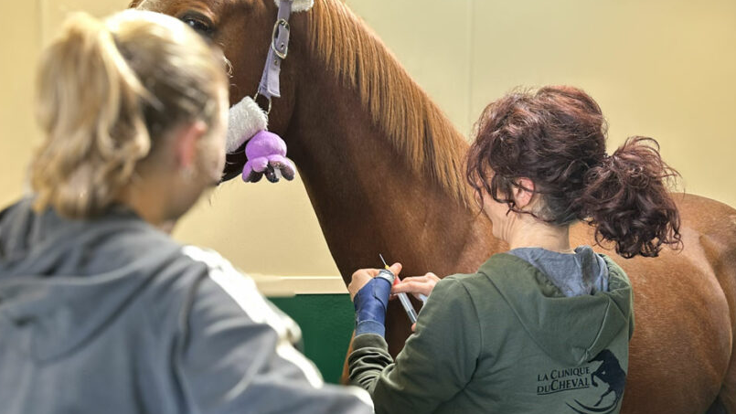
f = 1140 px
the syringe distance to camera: 2.3 meters
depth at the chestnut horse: 2.5 meters
